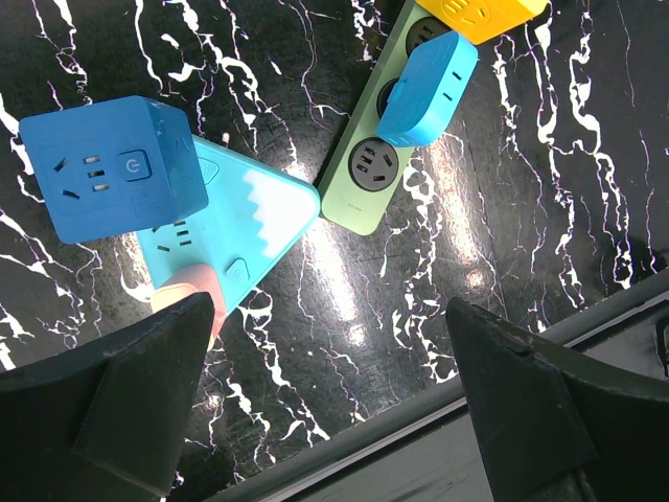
> Which of the yellow cube at x=482, y=20 or the blue cube at x=117, y=167 would a wiper moving upward from the image's bottom border reach sooner?
The blue cube
> Suppose the yellow cube at x=482, y=20 and the blue cube at x=117, y=167 swapped spots. In the image, which side of the blue cube at x=117, y=167 would the yellow cube at x=482, y=20 then be on: right or left?
Left
> After the blue cube at x=117, y=167 and the blue plug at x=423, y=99 trade places, the blue cube at x=117, y=167 ends up on which side of where it started in the image, left or right?
Right
> To centre the yellow cube at x=482, y=20 in the photo, should the camera be panned right or left?
Right
